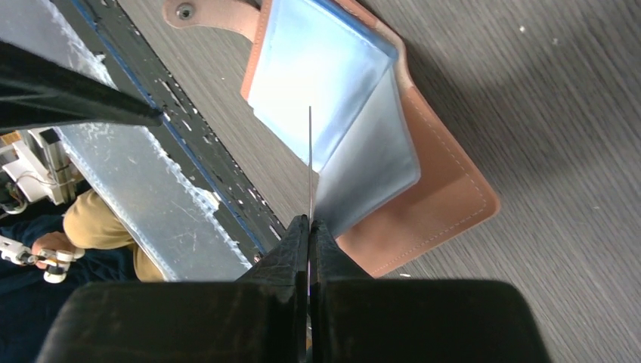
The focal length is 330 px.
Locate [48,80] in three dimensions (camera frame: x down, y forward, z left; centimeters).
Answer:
(-3.4, 10.6, 8.8)

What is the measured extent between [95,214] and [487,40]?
83.3cm

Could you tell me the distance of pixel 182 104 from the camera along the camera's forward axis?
29.8cm

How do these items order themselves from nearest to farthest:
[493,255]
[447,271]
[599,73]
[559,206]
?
[599,73]
[559,206]
[493,255]
[447,271]

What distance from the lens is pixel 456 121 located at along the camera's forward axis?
0.493ft

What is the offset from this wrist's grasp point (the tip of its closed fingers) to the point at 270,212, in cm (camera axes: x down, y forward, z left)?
(0.6, 15.0, 3.9)

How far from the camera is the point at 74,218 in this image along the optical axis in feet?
2.404

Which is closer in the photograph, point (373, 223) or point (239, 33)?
point (373, 223)

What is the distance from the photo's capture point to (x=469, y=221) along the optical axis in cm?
12.2

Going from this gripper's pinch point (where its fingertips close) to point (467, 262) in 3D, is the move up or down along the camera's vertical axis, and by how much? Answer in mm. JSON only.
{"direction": "down", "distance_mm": 27}

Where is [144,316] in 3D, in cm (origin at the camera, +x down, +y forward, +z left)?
(1.3, 3.2, 1.7)

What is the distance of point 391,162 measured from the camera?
4.97 inches

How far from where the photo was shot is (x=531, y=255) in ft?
0.532

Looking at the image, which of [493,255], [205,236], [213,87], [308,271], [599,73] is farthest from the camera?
[205,236]

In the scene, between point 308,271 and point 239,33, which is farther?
point 239,33

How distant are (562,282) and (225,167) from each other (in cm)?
26.3

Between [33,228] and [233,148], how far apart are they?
3.349 feet

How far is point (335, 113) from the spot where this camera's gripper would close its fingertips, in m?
0.066

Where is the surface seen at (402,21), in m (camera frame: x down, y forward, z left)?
(-0.072, 0.142, -0.038)

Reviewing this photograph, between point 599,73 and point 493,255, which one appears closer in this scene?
point 599,73

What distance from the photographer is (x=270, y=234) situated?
32.1cm

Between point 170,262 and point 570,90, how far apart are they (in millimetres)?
659

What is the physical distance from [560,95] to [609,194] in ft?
0.148

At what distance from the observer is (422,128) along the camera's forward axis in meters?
0.129

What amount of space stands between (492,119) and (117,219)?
2.685 feet

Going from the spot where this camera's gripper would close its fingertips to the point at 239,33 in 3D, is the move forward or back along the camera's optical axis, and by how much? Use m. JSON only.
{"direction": "forward", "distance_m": 0.056}

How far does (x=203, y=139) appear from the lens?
306 millimetres
